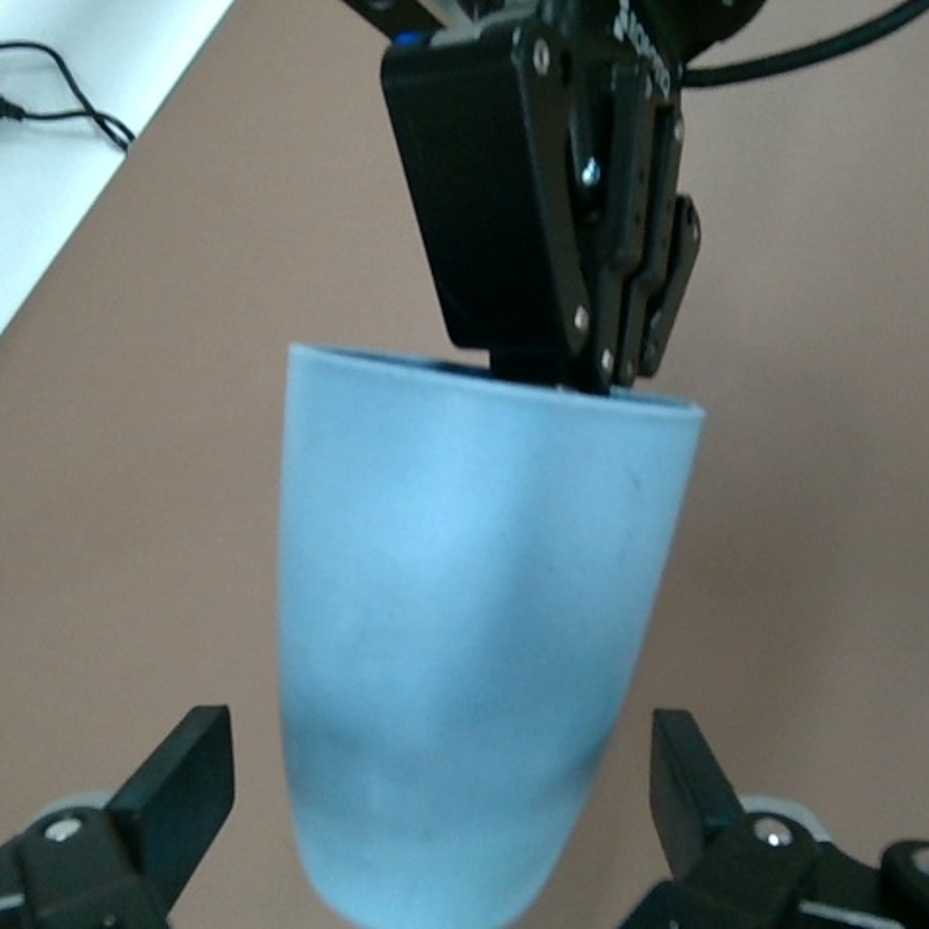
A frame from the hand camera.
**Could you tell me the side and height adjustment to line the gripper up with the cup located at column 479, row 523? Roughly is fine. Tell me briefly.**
Correction is 0 inches to the right and 2 inches up.

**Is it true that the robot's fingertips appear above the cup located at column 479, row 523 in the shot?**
No.

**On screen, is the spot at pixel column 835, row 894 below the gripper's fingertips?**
Yes.

